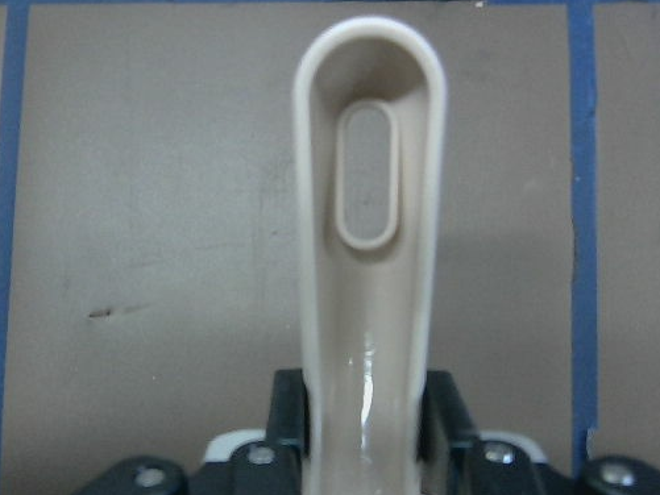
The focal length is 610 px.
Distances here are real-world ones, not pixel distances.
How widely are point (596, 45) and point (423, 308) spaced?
17.5 centimetres

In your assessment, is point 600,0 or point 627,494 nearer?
point 627,494

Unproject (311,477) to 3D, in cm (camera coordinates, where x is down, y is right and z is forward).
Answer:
(5.5, -0.4, 14.3)

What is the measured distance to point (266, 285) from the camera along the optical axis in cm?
25.2

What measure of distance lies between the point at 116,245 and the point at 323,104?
0.15 metres

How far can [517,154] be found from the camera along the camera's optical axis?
25.4 centimetres

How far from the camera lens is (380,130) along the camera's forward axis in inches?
10.29

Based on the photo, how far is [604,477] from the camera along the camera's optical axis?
101mm

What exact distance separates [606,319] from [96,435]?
0.21 meters

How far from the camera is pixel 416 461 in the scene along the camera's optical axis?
14.9 centimetres

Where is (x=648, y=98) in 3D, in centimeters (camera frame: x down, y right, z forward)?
(-6.1, 13.1, 25.4)

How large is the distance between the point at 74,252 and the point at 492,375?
0.594 feet

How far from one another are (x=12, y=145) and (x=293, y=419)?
0.697 feet

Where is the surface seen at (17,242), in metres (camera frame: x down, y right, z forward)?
(-0.002, -0.135, 0.261)

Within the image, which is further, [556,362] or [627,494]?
[556,362]

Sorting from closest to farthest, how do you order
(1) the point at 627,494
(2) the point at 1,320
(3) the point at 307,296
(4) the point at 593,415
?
(1) the point at 627,494
(3) the point at 307,296
(4) the point at 593,415
(2) the point at 1,320

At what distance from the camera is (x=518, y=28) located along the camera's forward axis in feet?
0.86

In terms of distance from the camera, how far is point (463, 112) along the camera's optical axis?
258 millimetres

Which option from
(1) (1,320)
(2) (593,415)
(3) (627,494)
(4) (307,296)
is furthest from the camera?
(1) (1,320)

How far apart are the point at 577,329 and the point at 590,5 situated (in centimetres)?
13.6

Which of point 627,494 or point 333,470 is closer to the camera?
point 627,494

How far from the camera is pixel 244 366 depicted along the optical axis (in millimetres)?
249

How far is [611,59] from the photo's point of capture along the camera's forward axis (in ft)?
0.84
